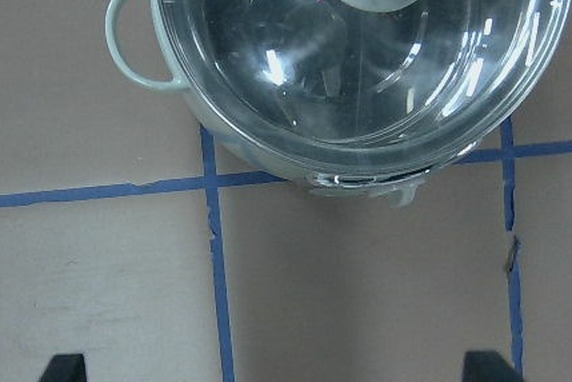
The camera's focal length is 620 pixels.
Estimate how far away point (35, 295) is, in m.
0.502
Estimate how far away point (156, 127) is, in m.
0.493
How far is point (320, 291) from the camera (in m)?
0.505
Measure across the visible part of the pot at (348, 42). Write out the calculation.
Real size ≈ 25.5 cm
Edge pixels: (111, 52), (552, 52)
Size in the image = 552 - 111 = 441 px
